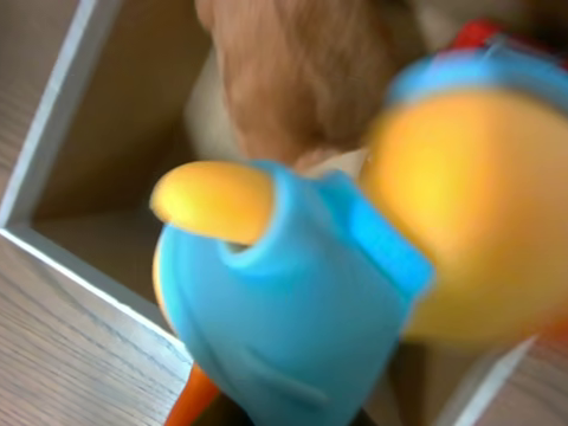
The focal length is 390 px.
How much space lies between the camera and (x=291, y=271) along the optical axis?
0.069 metres

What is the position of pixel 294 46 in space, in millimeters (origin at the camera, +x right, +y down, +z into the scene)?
(4, -60, 137)

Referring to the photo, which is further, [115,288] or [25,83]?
[25,83]

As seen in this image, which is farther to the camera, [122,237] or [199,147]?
[199,147]

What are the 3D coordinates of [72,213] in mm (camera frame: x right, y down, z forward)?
(-100, 0, 180)

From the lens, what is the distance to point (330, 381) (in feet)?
0.221

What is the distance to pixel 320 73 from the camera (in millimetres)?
141

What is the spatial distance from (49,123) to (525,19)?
8.93 inches

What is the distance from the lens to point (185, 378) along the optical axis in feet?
0.828

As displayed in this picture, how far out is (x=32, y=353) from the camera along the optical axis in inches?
10.67

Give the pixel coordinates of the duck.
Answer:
[297,295]

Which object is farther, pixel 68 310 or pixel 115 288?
pixel 68 310

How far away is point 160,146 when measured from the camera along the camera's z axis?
22.6 cm

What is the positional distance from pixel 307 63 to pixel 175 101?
0.104 metres

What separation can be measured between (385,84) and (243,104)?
0.056 meters

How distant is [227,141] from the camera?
0.229 metres

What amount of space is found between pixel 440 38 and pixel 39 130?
0.193 metres

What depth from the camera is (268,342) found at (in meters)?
0.067
